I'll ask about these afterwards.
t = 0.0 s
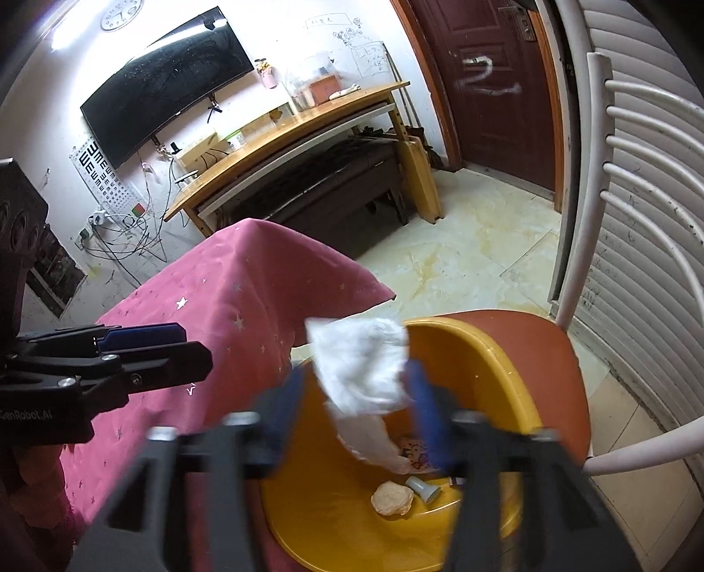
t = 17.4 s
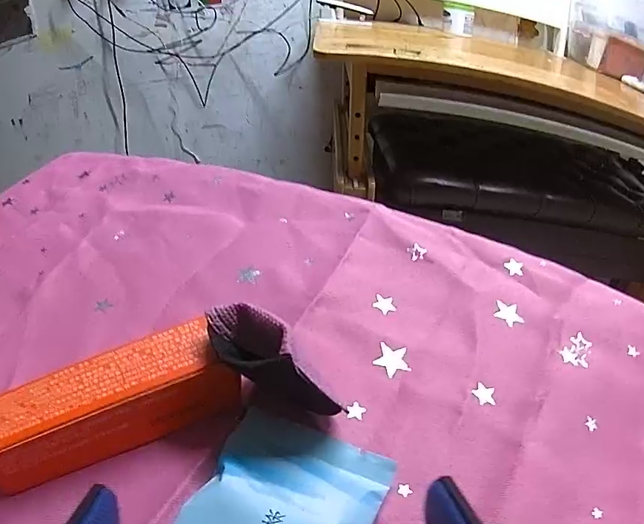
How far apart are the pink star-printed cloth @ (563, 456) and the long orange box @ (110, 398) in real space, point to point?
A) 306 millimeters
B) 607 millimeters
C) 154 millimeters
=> C
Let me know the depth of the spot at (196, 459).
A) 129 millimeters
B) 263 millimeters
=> A
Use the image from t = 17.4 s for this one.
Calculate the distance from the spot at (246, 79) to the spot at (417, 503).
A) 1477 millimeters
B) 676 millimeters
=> A
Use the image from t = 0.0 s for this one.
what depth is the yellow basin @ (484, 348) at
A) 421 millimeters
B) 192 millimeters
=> B
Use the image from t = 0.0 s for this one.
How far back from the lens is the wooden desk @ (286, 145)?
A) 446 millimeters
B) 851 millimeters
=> B
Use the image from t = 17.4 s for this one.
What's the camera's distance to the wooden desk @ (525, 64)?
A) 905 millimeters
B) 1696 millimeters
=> A
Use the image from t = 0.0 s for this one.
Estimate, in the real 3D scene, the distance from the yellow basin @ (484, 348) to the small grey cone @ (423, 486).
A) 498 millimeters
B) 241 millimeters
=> B
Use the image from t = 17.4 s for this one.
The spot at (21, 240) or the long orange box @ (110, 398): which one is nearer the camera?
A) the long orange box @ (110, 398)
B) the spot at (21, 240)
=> A
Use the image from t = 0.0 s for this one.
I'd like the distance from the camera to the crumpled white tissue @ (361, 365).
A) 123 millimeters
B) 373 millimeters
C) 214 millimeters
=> A
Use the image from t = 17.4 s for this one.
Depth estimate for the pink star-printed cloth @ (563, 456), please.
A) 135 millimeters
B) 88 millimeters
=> A
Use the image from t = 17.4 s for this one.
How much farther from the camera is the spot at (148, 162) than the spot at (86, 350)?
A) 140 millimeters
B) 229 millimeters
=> A
